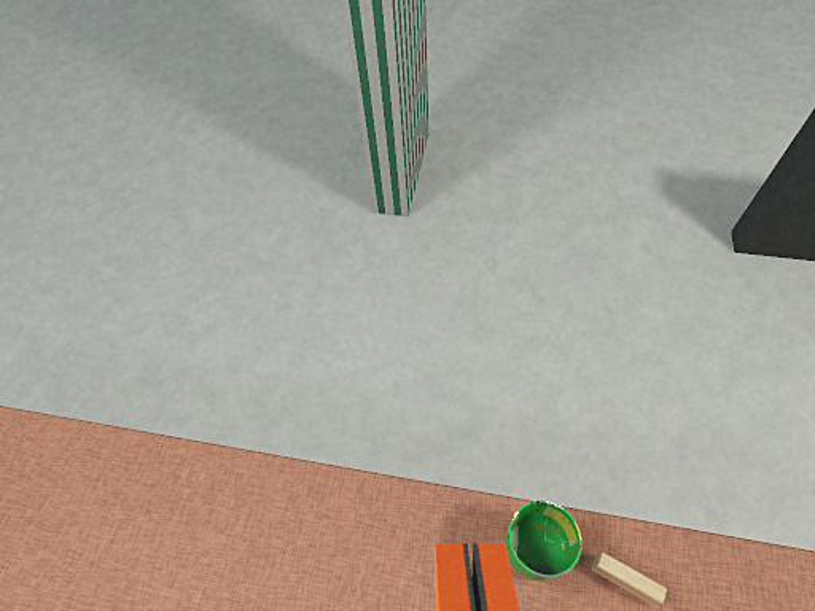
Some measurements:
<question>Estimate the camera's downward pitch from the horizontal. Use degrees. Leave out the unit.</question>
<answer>57</answer>
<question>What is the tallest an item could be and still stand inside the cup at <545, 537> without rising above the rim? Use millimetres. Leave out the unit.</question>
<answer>51</answer>
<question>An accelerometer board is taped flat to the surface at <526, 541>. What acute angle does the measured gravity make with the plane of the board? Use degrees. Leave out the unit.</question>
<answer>90</answer>
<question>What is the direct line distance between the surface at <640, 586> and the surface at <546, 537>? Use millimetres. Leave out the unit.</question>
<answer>83</answer>
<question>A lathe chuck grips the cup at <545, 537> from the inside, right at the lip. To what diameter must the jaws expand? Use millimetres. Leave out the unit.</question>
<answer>56</answer>
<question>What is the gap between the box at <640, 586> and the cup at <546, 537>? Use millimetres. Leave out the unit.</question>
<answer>22</answer>
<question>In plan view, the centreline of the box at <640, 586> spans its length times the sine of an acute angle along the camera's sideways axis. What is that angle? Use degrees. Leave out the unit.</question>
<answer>54</answer>
